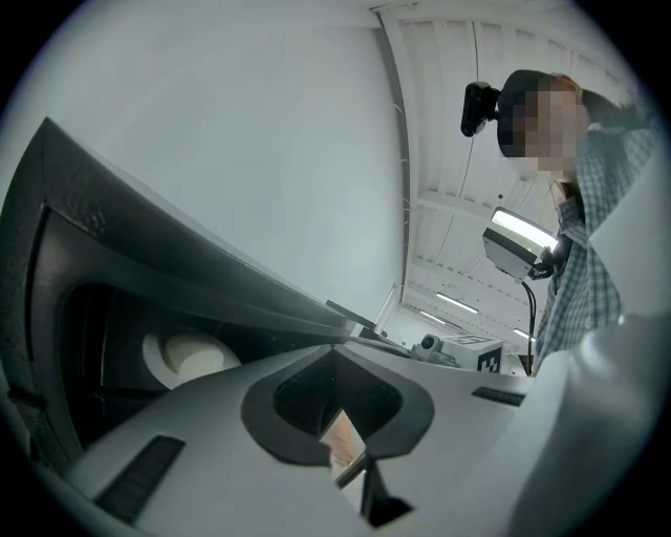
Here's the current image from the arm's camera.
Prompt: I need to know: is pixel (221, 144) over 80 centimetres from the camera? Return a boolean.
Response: False

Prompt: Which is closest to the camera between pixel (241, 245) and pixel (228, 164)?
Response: pixel (228, 164)

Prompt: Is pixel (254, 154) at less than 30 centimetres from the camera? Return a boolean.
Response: False

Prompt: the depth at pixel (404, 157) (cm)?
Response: 144.2

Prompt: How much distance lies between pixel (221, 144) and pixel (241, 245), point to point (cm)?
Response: 33.9

